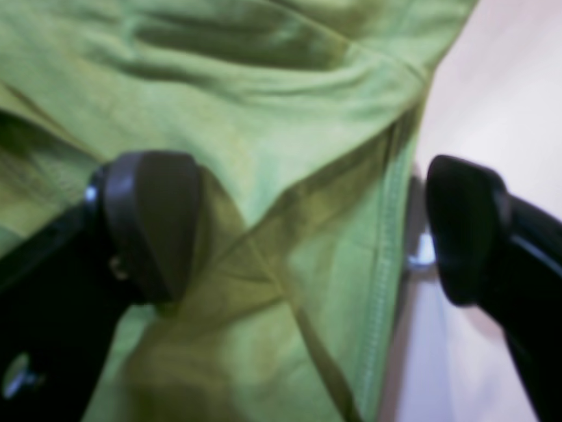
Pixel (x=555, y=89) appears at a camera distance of 4.3 inches.
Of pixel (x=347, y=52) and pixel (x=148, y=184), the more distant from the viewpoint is pixel (x=347, y=52).
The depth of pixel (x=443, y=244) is 3.3 inches.
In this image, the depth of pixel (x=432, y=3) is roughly 4.5 inches.
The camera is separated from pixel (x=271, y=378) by 3.7 inches.
